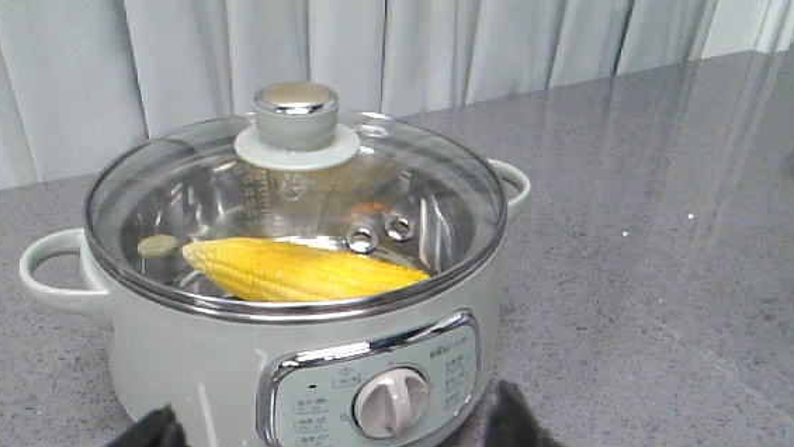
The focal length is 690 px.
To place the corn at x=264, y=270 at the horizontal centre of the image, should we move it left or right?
Right
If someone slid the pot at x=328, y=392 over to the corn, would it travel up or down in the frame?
Up
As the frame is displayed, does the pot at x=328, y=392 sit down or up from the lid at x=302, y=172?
Down
